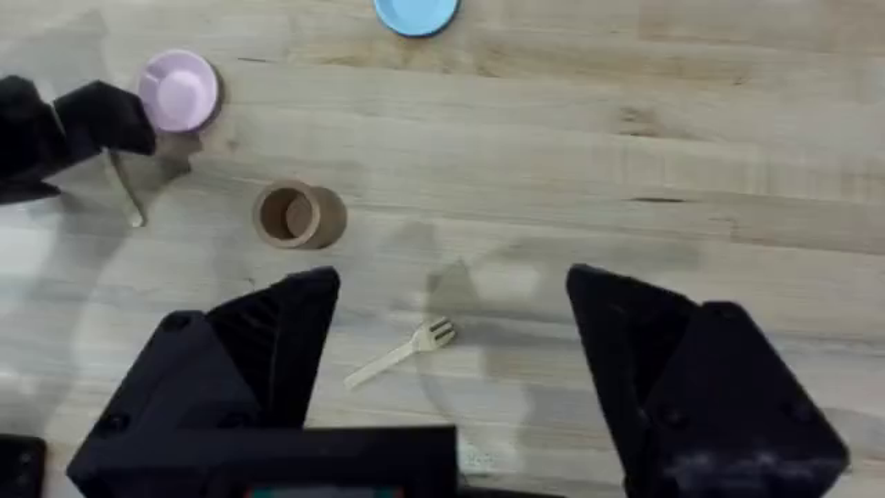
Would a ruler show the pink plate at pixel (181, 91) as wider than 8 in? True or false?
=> false
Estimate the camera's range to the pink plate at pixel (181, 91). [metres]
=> 0.483 m.
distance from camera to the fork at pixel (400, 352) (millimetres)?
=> Estimated at 467 mm.
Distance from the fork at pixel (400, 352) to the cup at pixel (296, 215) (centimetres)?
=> My estimate is 15.7 cm.
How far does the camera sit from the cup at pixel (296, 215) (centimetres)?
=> That's 45.9 cm.
